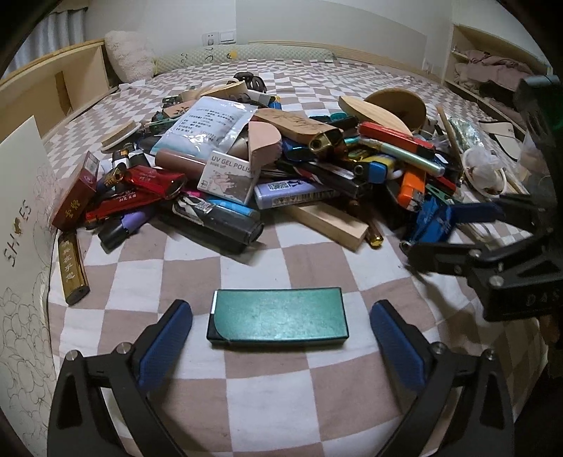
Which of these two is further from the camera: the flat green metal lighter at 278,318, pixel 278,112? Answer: Pixel 278,112 is further.
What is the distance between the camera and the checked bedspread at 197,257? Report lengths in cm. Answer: 13.3cm or so.
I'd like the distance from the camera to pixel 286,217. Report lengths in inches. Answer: The camera is 6.1in from pixel 286,217.
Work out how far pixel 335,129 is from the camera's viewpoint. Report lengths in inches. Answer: 4.6in.
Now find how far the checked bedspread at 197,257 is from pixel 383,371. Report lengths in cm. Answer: They're about 12.7cm apart.
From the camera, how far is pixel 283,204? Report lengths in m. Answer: It's 0.145m away.
